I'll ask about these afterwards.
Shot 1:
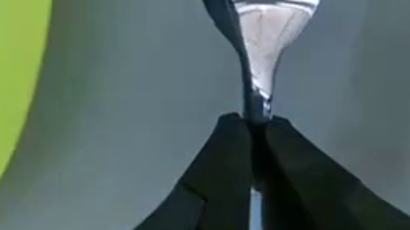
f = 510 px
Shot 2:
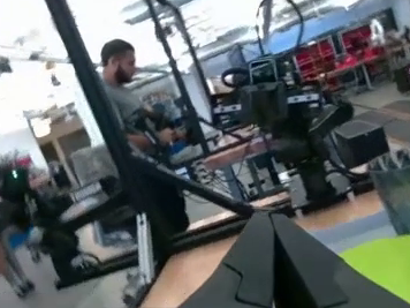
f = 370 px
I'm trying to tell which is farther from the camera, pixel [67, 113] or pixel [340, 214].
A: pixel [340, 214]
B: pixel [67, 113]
B
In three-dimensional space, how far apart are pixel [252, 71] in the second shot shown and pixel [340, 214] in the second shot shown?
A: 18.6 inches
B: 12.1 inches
B
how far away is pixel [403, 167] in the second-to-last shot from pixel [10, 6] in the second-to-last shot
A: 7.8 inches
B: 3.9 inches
B
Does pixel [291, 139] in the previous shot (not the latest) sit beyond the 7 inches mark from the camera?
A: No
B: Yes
A
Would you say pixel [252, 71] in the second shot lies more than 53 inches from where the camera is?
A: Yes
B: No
B
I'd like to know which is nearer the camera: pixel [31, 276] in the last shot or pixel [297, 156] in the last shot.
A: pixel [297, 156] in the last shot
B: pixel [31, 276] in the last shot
A
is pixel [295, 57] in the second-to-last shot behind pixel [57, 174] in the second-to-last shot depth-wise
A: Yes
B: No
B
